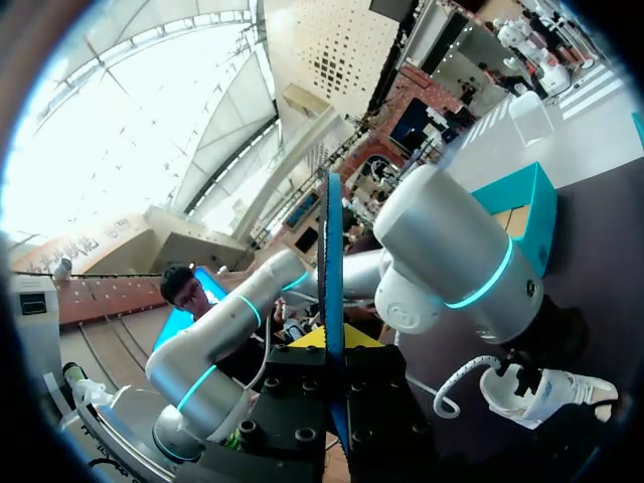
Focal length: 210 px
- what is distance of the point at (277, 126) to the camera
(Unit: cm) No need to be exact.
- about 731 centimeters
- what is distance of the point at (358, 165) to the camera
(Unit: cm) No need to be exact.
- about 709 centimeters
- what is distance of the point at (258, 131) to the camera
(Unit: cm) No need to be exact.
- about 699 centimeters
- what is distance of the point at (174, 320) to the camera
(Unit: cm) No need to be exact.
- about 123 centimeters
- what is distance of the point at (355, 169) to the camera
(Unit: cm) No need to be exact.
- about 715 centimeters
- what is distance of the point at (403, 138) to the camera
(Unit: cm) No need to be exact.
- about 612 centimeters
